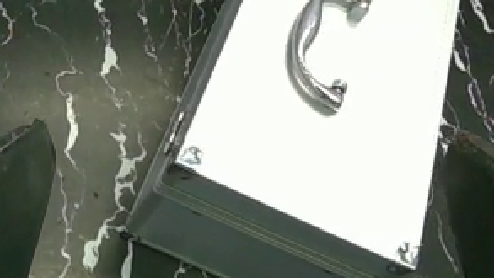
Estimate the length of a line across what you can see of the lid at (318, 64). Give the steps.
Actual size ≈ 15.4 cm
Endpoints: (230, 28), (440, 115)
Size in pixels = √((440 − 230)² + (115 − 28)²) = 227 px
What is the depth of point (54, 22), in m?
0.556
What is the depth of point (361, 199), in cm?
39.4
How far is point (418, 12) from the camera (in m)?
0.486
